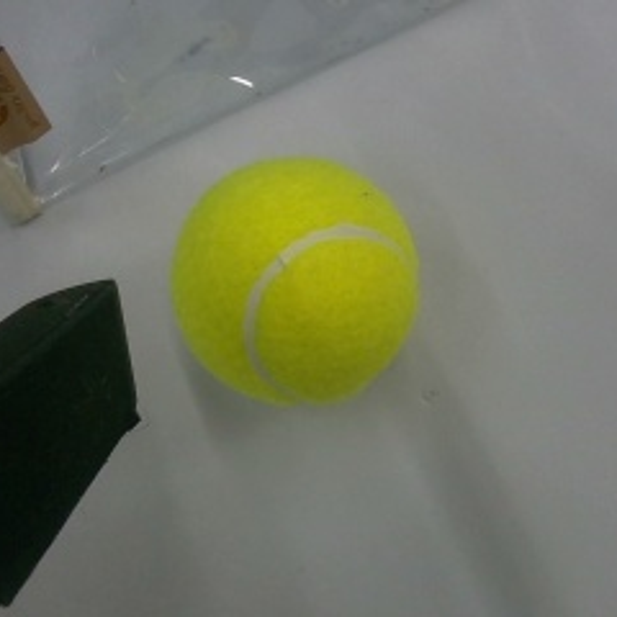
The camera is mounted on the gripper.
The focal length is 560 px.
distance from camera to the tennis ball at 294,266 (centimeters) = 12.4
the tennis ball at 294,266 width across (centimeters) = 6.0
